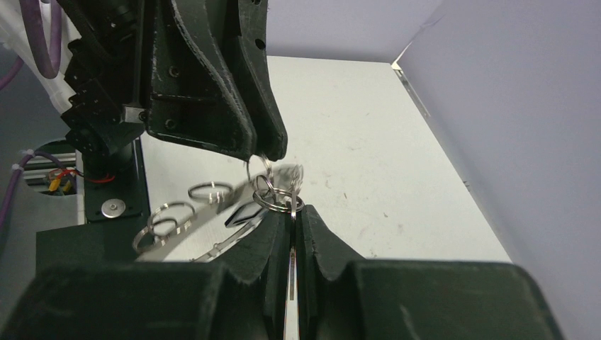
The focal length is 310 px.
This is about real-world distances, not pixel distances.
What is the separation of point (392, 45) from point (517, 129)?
1.340 ft

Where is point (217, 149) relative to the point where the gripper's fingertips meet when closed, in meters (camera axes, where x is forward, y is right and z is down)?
(0.002, -0.037, -0.028)

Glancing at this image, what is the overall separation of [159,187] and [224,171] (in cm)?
10.9

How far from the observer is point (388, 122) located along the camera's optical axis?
784mm

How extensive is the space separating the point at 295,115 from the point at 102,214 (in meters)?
0.41

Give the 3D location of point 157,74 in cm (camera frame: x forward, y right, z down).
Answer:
(17.2, -7.9, -5.3)

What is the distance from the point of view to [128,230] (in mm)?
430

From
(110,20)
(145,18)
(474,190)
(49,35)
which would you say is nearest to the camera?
(145,18)

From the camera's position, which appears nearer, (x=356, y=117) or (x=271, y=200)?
(x=271, y=200)

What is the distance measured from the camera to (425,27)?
86.1 centimetres

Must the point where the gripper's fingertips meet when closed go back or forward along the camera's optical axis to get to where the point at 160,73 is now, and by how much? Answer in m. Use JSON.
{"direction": "forward", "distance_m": 0.023}

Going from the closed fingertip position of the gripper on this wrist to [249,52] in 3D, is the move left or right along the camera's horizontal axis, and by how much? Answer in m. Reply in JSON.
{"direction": "left", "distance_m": 0.024}

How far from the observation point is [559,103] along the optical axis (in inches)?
23.98

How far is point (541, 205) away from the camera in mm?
659

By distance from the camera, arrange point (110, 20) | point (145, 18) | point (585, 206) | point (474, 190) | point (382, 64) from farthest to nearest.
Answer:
1. point (382, 64)
2. point (474, 190)
3. point (585, 206)
4. point (110, 20)
5. point (145, 18)

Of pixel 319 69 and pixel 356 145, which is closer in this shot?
pixel 356 145

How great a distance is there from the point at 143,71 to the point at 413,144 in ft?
2.31

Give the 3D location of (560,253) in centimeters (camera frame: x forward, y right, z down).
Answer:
(63.8, 55.2, 17.8)

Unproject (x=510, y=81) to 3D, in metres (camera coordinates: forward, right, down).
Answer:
(0.684, 0.477, -0.197)

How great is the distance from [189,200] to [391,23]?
69.1cm

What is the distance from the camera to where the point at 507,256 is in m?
0.68

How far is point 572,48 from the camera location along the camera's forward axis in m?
0.58

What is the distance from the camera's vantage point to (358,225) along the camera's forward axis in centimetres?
58.2

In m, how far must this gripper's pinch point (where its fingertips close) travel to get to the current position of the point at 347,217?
0.45

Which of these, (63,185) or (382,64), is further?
(382,64)

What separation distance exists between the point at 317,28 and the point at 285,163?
14.82 inches

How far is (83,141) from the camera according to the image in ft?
1.19
